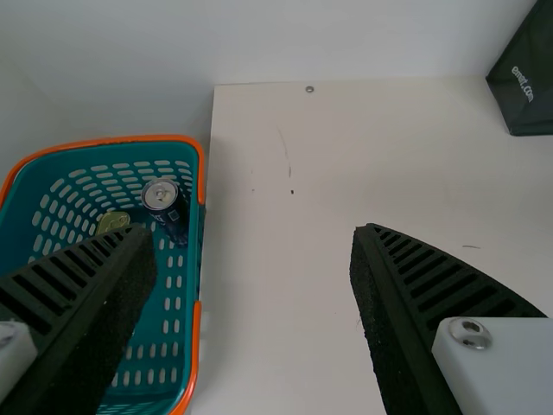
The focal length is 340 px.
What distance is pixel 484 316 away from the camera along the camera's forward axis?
3.00 inches

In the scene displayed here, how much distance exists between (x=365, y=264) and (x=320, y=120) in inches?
19.19

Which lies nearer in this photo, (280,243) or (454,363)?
(454,363)

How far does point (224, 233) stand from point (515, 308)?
0.420 meters

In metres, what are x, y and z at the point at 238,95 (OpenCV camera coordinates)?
(-0.068, -0.189, 0.594)

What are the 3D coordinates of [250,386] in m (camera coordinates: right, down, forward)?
(-0.031, 0.213, 0.388)

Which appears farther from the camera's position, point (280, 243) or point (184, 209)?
point (184, 209)

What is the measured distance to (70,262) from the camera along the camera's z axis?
9.2 cm

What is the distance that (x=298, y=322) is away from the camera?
0.418 meters

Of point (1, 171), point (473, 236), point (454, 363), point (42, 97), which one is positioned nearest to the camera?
point (454, 363)

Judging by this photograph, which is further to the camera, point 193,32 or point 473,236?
point 193,32

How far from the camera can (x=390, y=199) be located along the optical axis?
0.492 meters

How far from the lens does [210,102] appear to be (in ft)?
2.110

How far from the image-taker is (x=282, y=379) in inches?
15.36

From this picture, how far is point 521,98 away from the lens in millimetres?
514

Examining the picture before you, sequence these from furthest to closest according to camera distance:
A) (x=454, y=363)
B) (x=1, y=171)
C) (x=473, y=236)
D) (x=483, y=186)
(x=1, y=171) → (x=483, y=186) → (x=473, y=236) → (x=454, y=363)

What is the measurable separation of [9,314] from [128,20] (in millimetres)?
538

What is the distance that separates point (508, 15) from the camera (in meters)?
0.496

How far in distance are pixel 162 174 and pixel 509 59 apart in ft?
1.950

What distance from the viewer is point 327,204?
1.612ft

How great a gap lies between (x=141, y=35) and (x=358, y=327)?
1.727 feet

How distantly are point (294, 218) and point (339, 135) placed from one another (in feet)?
0.541

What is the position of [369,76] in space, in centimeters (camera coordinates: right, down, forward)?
(16.5, -22.4, 59.6)
